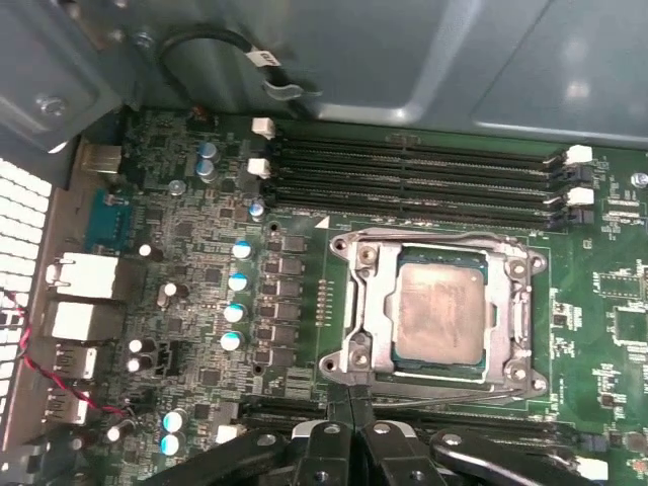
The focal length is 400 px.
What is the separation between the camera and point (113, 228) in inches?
7.35

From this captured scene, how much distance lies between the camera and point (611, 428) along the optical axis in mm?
178

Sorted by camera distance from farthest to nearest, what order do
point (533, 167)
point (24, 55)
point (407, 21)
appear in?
point (533, 167), point (407, 21), point (24, 55)

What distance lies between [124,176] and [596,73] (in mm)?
199

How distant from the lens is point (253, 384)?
180 millimetres

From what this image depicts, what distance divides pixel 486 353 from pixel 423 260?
0.161ft

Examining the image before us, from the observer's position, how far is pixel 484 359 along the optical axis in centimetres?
17.6

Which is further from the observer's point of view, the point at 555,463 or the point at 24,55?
the point at 555,463

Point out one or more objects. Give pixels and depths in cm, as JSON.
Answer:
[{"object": "cpu cover", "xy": [367, 305], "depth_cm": 18.1}, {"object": "thin locking lever", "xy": [444, 400], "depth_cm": 17.8}]

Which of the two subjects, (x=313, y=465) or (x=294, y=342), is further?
(x=294, y=342)

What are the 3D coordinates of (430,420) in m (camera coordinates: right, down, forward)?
(0.048, 0.075, 0.174)

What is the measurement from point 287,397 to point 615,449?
147 mm

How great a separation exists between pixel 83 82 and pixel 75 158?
0.04 meters

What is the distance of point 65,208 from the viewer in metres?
0.16

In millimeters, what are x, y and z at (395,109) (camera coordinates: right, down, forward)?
(36, -67, 196)

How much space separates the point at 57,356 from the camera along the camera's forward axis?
16.5 centimetres

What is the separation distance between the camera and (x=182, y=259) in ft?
0.62

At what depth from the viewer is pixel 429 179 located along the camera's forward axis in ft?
0.64
